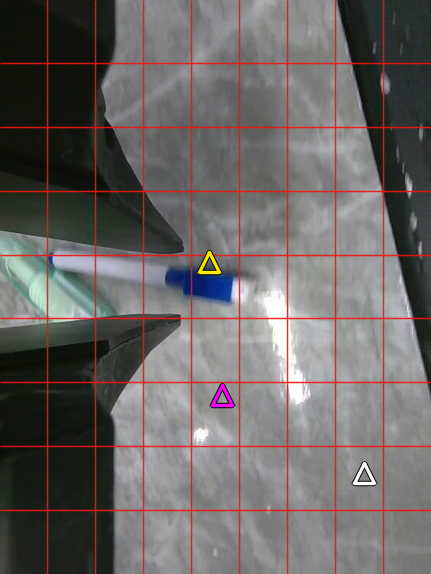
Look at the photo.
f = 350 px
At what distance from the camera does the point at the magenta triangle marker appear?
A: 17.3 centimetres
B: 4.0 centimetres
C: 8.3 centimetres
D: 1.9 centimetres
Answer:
A: 17.3 centimetres
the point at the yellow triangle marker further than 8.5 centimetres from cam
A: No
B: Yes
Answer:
B: Yes
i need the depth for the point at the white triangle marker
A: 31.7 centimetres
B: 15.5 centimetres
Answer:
B: 15.5 centimetres
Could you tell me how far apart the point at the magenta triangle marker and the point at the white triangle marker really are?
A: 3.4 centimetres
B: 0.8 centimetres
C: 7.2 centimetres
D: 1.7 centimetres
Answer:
C: 7.2 centimetres
